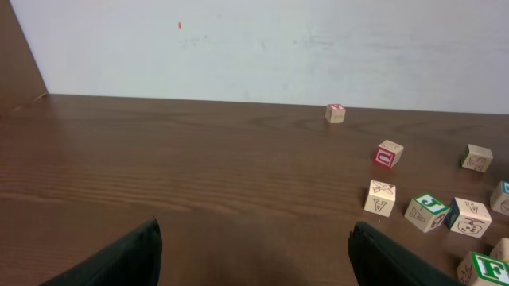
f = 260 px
Query: Turned upside down by a half turn, would the image show the pale block @ (380, 199) in its right half?
Result: no
Query: When a scanner sweeps this picture from top to bottom, does it reach the red-faced cube @ (390, 151) later than the green-faced cube @ (426, 210)?
Result: no
